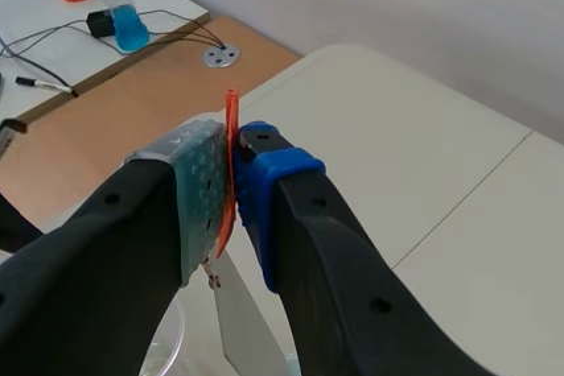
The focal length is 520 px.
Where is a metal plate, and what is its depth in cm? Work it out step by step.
Location: (215, 58)
Opposite edges: (202, 60), (240, 52)
Span in the image = √((240 − 202)² + (60 − 52)²) = 39 px
Actual span ≈ 7.7 cm
Distance from the camera = focal length × actual span ÷ span in the image = 520 × 7.7 ÷ 39 = 102.7 cm
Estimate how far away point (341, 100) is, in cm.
59.9
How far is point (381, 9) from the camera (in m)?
0.797
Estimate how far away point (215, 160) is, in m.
0.121
